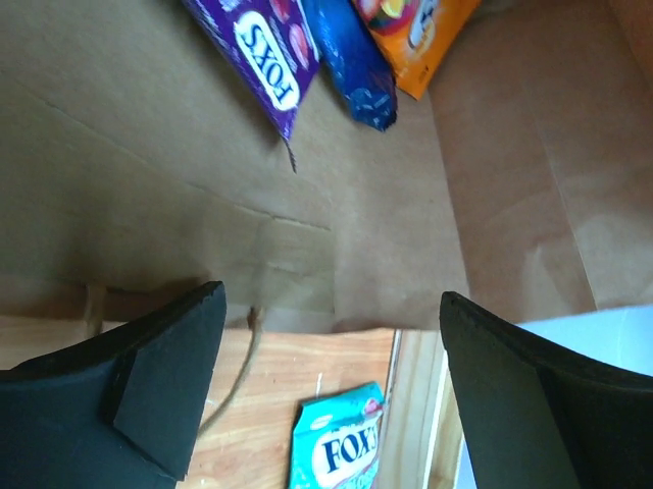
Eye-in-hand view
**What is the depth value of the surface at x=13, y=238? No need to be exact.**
around 4 in

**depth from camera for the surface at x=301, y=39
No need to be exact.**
around 7 in

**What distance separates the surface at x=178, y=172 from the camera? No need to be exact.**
around 6 in

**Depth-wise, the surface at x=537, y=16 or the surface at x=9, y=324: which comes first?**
the surface at x=9, y=324

